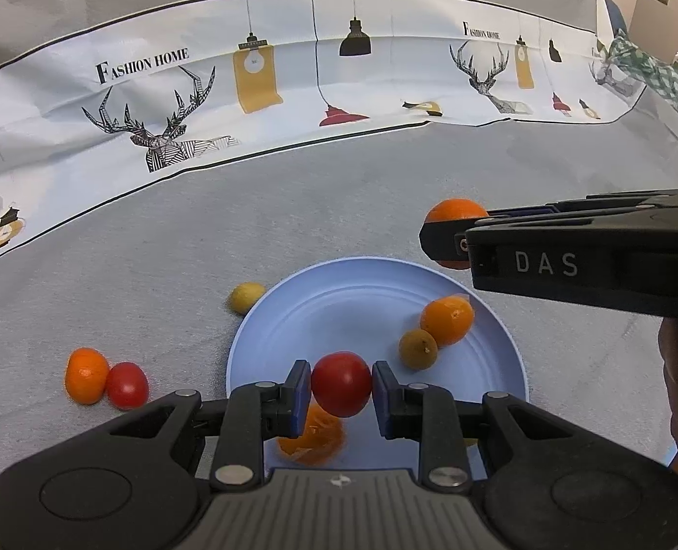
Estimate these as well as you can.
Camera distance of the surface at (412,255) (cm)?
33 cm
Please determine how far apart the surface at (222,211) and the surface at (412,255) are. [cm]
19 cm
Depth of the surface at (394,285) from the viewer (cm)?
29 cm
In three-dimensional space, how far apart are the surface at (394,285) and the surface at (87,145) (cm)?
44 cm
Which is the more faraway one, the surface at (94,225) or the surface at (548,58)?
the surface at (548,58)
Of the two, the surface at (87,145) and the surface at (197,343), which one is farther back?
the surface at (87,145)
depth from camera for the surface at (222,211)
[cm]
35 cm
